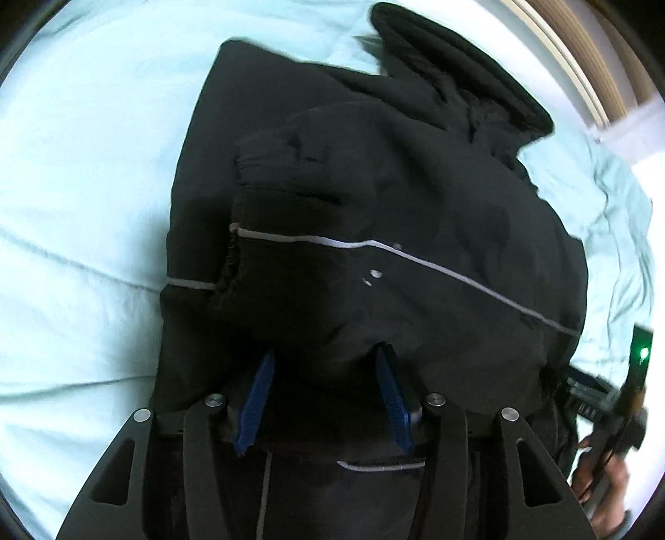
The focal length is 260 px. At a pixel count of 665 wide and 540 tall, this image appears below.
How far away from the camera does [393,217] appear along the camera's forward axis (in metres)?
0.126

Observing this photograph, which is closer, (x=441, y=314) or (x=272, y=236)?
(x=272, y=236)

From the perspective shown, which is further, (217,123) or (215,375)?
(217,123)

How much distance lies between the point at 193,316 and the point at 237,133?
10.1cm

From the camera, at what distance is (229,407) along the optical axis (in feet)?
0.225

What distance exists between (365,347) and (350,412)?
0.106 feet

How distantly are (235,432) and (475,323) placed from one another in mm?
142

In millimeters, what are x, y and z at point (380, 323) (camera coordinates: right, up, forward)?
(23, -19, 114)

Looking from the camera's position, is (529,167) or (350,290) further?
(529,167)

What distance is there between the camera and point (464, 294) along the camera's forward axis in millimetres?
138

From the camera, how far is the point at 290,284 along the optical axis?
3.96 inches

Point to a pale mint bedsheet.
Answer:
(83, 166)

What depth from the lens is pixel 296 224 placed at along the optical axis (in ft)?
0.329

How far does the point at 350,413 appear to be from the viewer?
0.107 m

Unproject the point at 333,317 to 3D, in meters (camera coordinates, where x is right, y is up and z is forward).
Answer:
(0.002, -0.014, 0.102)

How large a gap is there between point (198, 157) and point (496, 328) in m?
0.211

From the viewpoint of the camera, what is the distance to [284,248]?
10.0 centimetres

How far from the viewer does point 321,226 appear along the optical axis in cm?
10.1
